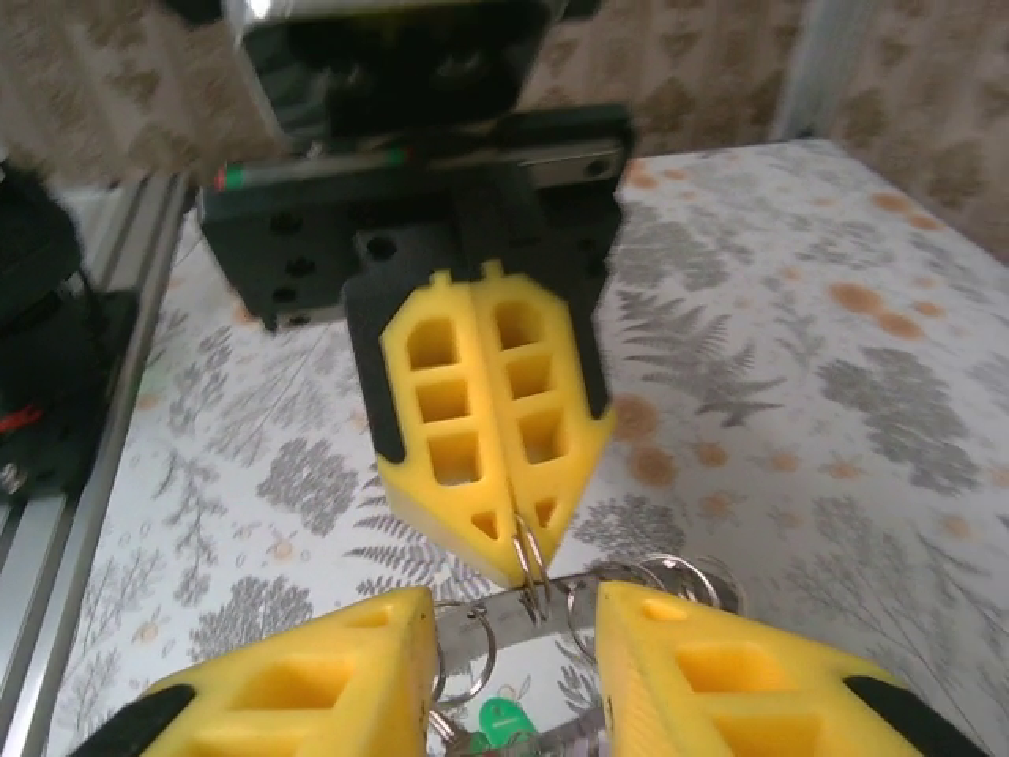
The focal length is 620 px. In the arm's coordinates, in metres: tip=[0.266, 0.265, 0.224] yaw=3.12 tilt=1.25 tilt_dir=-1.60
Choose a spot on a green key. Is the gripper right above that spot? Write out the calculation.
Green key: at (506, 724)
Spot straight below the gripper: below the picture
Offset right in the picture ≈ 0.002 m
Offset up in the picture ≈ 0.047 m
Picture right, in the arm's axes = (cos(yaw), sin(yaw)) = (cos(3.12), sin(3.12)) = (-1.000, 0.022)
Picture up, in the arm's axes = (-sin(yaw), cos(yaw)) = (-0.022, -1.000)
Move = offset right · picture right + offset up · picture up = 0.002 · (-1.000, 0.022) + 0.047 · (-0.022, -1.000) = (-0.003, -0.047) m
Goal = tip + move = (0.266, 0.265) + (-0.003, -0.047) = (0.263, 0.218) m
Distance to move = √((-0.003)² + (-0.047)²) = 0.047 m
Lined up (within 0.02 m)? 0.047 ≥ 0.02, so no
